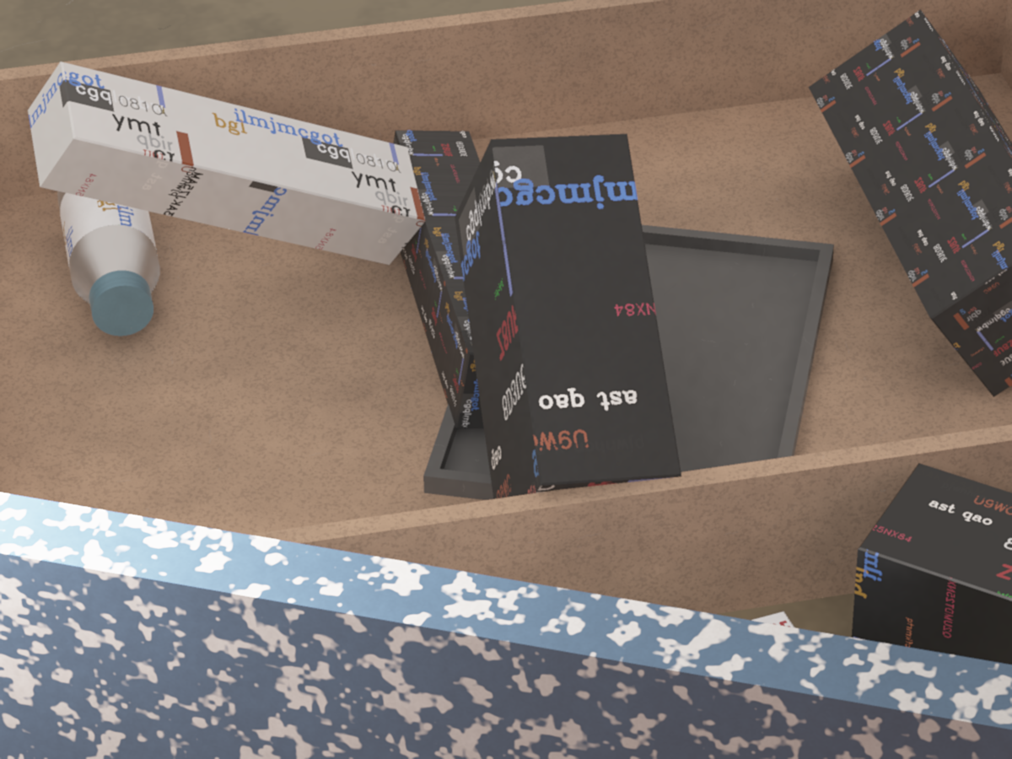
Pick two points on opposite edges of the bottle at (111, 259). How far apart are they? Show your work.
Physical size ≈ 4.3 cm
Edge pixels: (69, 266), (156, 252)
Size in the image = sqrt((156 - 69)^2 + (266 - 252)^2) = 88 px
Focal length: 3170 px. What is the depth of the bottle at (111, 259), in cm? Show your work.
Distance = focal length * physical size / size in the image = 3170 * 4.3 / 88 = 154.9 cm
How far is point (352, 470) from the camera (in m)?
1.473
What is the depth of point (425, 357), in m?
1.541
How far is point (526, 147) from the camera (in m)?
1.391
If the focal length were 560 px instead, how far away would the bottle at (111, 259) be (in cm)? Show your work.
Distance = focal length * physical size / size in the image = 560 * 4.3 / 88 = 27.4 cm
